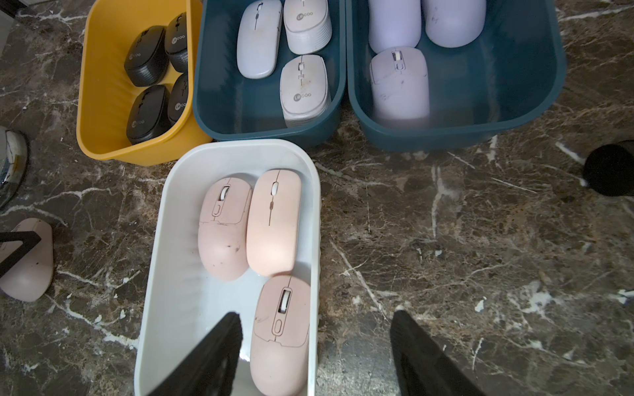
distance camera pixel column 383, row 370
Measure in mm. 214mm.
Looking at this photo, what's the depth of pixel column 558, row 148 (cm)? 21.7cm.
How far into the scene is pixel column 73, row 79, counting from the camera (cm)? 39.3cm.
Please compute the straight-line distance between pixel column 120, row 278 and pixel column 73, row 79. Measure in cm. 35.4cm.
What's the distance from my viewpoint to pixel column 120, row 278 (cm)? 29.6cm.
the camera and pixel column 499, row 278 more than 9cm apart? Yes.
